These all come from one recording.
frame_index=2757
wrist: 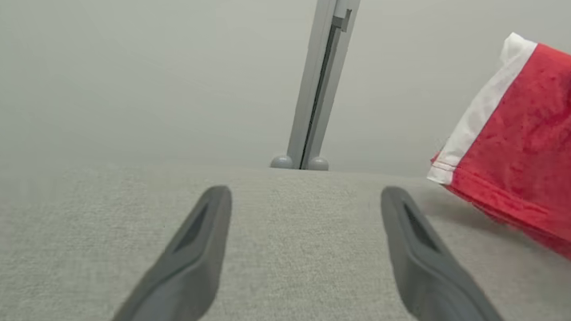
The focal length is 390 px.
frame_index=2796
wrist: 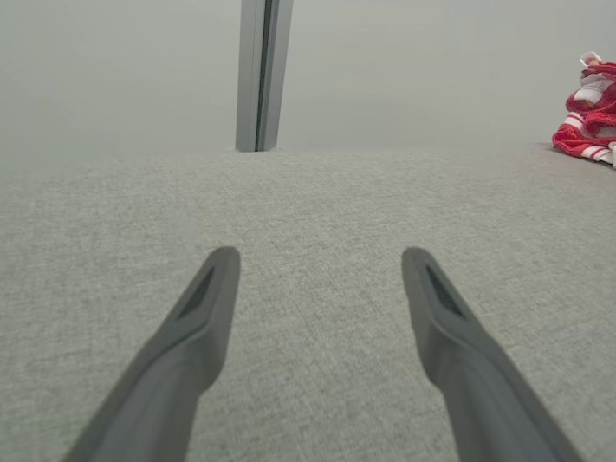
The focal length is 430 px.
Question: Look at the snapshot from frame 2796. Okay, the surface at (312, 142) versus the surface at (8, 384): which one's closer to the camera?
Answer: The surface at (8, 384)

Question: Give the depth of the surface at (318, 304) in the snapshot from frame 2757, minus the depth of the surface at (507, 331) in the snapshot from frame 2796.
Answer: 3 inches

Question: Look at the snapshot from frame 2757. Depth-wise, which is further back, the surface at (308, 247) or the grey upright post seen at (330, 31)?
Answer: The grey upright post seen at (330, 31)

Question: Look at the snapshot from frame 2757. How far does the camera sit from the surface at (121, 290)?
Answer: About 9 inches

